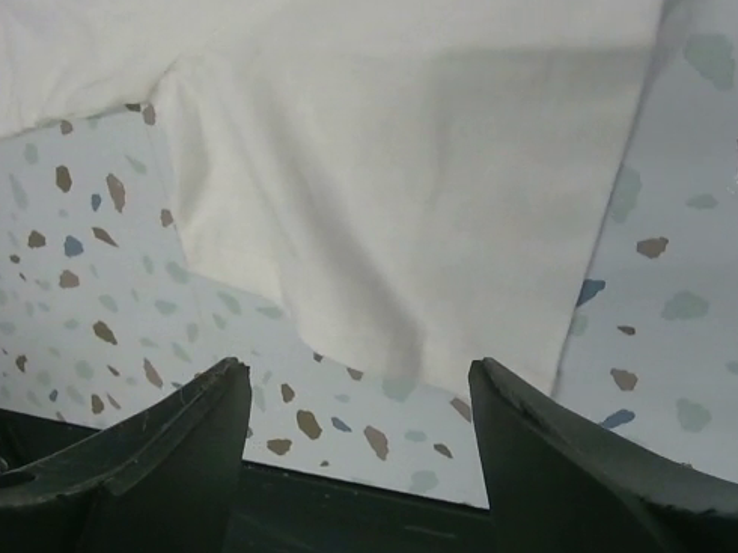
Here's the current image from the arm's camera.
Question: The spot at pixel [283, 97] and the spot at pixel [547, 511]: which one is nearer to the camera?
Answer: The spot at pixel [547, 511]

Question: For the cloth at [396, 152] and the spot at pixel [675, 107], whose distance to the camera is larger?
Answer: The cloth at [396, 152]

Question: Is it the spot at pixel [512, 128] or the spot at pixel [235, 229] that's closer to the camera?
Answer: The spot at pixel [512, 128]

Question: depth from camera for the spot at pixel [634, 104]
Answer: 18.9 centimetres

Question: Can you tell how far the spot at pixel [420, 378] is from the camera?
Answer: 27.0 centimetres

Question: I need the actual distance from the cloth at [396, 152] to the spot at pixel [634, 104], not the on-screen one.
Answer: 8.5 centimetres

Question: How far is the spot at pixel [547, 511] away from the spot at pixel [283, 97]?
Answer: 19.8 centimetres

Question: how far is the spot at pixel [235, 229] from the spot at pixel [675, 107] in real life
Answer: 18.7 centimetres

